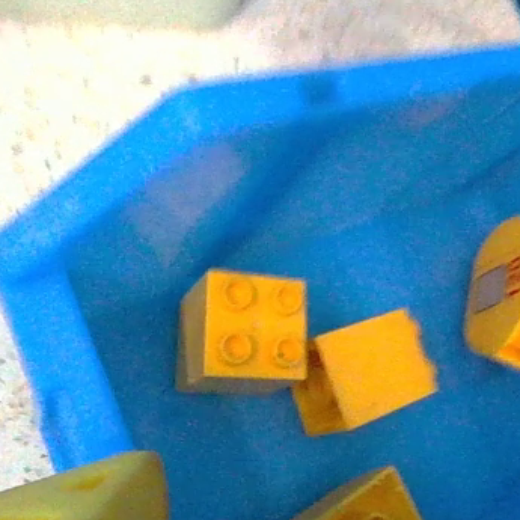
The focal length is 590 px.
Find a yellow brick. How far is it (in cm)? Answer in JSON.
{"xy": [370, 368], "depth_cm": 19.9}
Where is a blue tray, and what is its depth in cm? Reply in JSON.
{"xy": [362, 181], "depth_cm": 19.2}
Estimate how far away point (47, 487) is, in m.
0.08
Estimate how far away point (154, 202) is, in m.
0.13
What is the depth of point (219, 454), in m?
0.20
